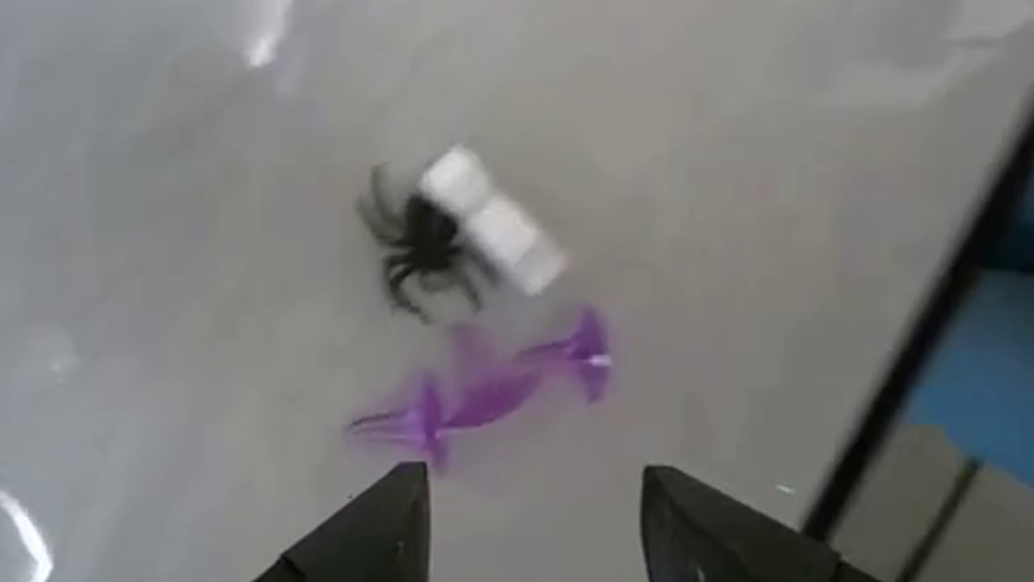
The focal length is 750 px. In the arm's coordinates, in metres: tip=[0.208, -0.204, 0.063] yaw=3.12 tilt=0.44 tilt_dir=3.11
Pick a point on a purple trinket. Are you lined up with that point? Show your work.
Purple trinket: at (483, 393)
Where the gripper would land: (386, 358)
Offset right in the image: about 0.024 m
Offset up in the image: about -0.011 m
Image right, in the arm's axes = (cos(yaw), sin(yaw)) = (cos(3.12), sin(3.12)) = (-1.000, 0.022)
Image up, in the arm's axes = (-sin(yaw), cos(yaw)) = (-0.022, -1.000)
Move = offset right * image right + offset up * image up = 0.024 * (-1.000, 0.022) + (-0.011) * (-0.022, -1.000) = (-0.024, 0.012) m
Goal = tip + move = (0.208, -0.204) + (-0.024, 0.012) = (0.184, -0.192) m
Length of the move = sqrt((-0.024)^2 + 0.012^2) = 0.027 m
Lined up (within 0.02 m)? 0.027 >= 0.02, so no
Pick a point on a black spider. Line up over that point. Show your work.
Black spider: at (418, 244)
Where the gripper would land: (386, 358)
Offset right in the image: about 0.007 m
Offset up in the image: about 0.025 m
Image right, in the arm's axes = (cos(yaw), sin(yaw)) = (cos(3.12), sin(3.12)) = (-1.000, 0.022)
Image up, in the arm's axes = (-sin(yaw), cos(yaw)) = (-0.022, -1.000)
Move = offset right * image right + offset up * image up = 0.007 * (-1.000, 0.022) + 0.025 * (-0.022, -1.000) = (-0.008, -0.025) m
Goal = tip + move = (0.208, -0.204) + (-0.008, -0.025) = (0.200, -0.229) m
Length of the move = sqrt((-0.008)^2 + (-0.025)^2) = 0.026 m
Lined up before moving (within 0.02 m)? 0.026 >= 0.02, so no
